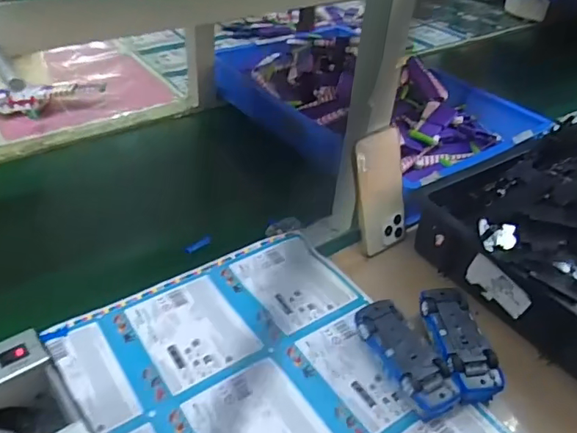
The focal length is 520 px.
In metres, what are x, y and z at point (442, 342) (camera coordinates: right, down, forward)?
(0.166, 0.136, 0.562)

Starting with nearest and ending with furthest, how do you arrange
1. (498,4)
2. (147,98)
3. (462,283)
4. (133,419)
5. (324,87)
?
(133,419)
(462,283)
(324,87)
(147,98)
(498,4)

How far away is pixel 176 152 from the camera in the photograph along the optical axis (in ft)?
3.325

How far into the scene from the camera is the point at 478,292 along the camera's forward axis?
648mm

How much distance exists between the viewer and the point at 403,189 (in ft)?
2.377

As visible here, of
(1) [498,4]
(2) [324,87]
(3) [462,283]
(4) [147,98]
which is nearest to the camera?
(3) [462,283]

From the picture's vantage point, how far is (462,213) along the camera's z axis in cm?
69.9

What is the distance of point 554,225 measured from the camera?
0.612 meters

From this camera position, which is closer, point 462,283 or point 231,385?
point 231,385

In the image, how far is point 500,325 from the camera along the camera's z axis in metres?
0.637

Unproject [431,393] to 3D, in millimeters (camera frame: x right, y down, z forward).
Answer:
(141, 175, 514)

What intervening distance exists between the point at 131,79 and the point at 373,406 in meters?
0.829

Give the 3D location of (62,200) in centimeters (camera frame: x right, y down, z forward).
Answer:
(-40.1, -2.8, 92.8)

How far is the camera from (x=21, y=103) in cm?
95.3

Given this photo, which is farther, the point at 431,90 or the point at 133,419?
the point at 431,90

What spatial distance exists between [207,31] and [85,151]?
12.31 inches

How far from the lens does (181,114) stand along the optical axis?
101.5 centimetres

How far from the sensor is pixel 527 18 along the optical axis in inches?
69.31

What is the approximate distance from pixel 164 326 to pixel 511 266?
1.296ft

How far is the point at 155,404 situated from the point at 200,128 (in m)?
0.606

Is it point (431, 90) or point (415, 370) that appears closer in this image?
point (415, 370)

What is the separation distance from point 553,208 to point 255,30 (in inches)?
38.37

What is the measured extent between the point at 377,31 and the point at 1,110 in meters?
0.719
